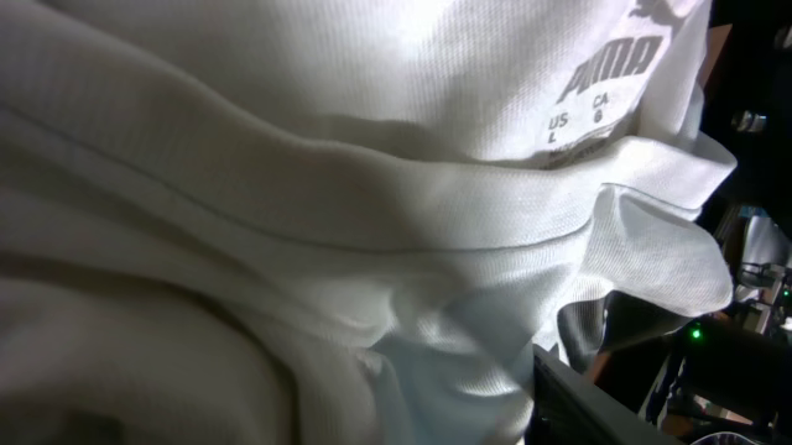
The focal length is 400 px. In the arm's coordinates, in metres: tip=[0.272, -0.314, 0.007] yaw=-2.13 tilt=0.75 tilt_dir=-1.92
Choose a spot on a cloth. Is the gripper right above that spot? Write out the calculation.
Cloth: at (328, 184)
Spot straight below the gripper: (395, 365)
Offset right in the image ≈ -0.012 m
Offset up in the image ≈ 0.044 m
Image right, in the arm's axes = (cos(yaw), sin(yaw)) = (cos(-2.13), sin(-2.13)) = (-0.531, -0.848)
Image up, in the arm's axes = (-sin(yaw), cos(yaw)) = (0.848, -0.531)
Move = offset right × image right + offset up × image up = -0.012 × (-0.531, -0.848) + 0.044 × (0.848, -0.531) = (0.044, -0.013) m
Target = tip + move = (0.272, -0.314) + (0.044, -0.013) = (0.316, -0.327) m
Distance to move = √(0.044² + (-0.013)²) = 0.046 m
Lined up (within 0.02 m)? 0.046 ≥ 0.02, so no
